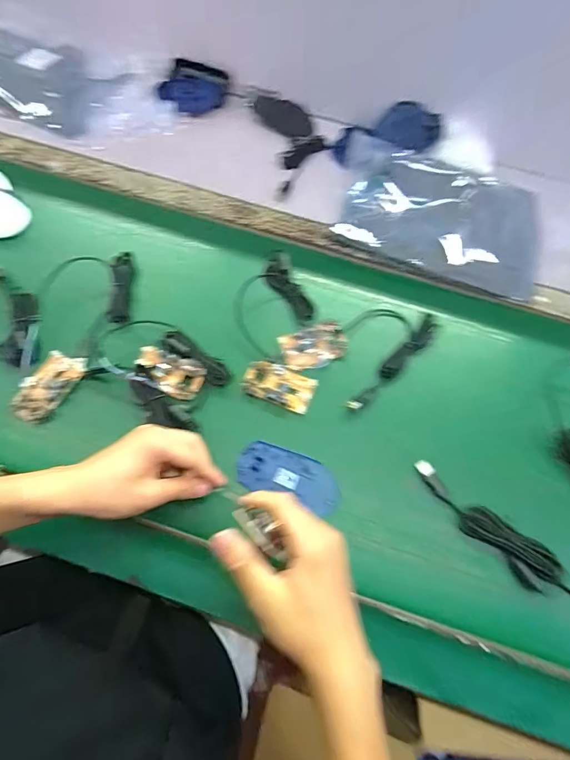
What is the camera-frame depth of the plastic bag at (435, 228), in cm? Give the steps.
Edges: (344, 196), (538, 253)
Real span across the line of sight: about 28.5 cm
Apparent span = sqrt((538 - 344)^2 + (253 - 196)^2) = 202 px
Focal length: about 390 px
Distance = focal length * real span / apparent span = 390 * 28.5 / 202 = 55.0 cm
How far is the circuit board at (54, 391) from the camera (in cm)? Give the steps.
Edges: (79, 357), (25, 421)
Real span across the line of sight: about 9.5 cm
Apparent span = sqrt((79 - 25)^2 + (421 - 357)^2) = 84 px
Distance = focal length * real span / apparent span = 390 * 9.5 / 84 = 44.1 cm
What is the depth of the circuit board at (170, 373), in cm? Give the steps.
Edges: (136, 358), (202, 387)
Real span across the line of sight: about 8.3 cm
Apparent span = sqrt((202 - 136)^2 + (387 - 358)^2) = 72 px
Distance = focal length * real span / apparent span = 390 * 8.3 / 72 = 45.0 cm
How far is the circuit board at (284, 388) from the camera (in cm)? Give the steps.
Edges: (245, 371), (312, 399)
Real span across the line of sight: about 8.5 cm
Apparent span = sqrt((312 - 245)^2 + (399 - 371)^2) = 73 px
Distance = focal length * real span / apparent span = 390 * 8.5 / 73 = 45.4 cm
